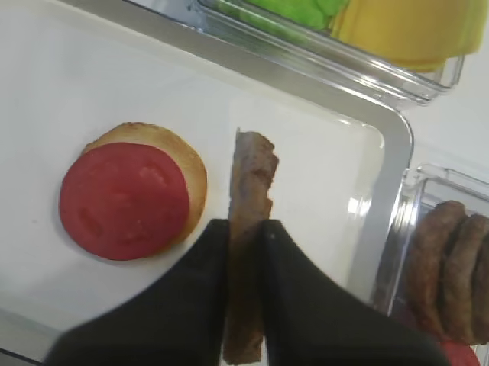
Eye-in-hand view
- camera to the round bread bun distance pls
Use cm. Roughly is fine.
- about 27cm
